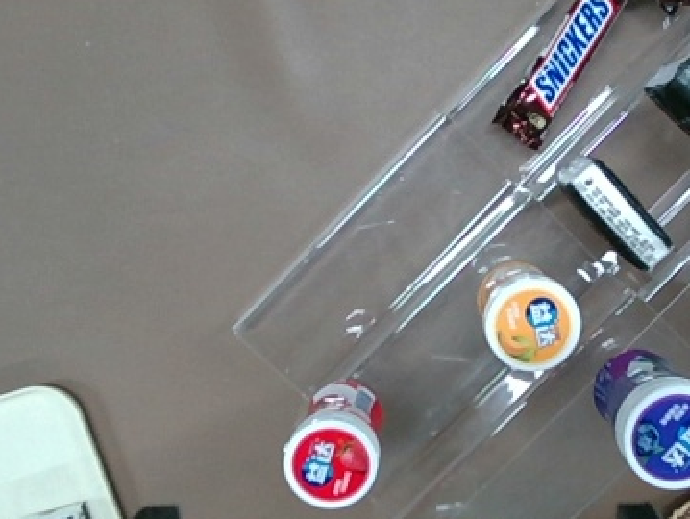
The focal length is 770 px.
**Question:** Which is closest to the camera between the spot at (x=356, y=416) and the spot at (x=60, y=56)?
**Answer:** the spot at (x=356, y=416)

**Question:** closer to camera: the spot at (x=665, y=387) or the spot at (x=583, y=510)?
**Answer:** the spot at (x=665, y=387)

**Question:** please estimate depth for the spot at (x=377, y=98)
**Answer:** about 22.0 inches

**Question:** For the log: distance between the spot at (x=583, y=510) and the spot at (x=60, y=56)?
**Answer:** about 20.0 inches

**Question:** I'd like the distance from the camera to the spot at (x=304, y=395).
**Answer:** about 23.2 inches

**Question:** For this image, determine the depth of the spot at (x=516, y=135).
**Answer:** about 20.5 inches

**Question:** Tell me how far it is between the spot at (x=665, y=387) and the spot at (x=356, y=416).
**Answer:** about 6.5 inches

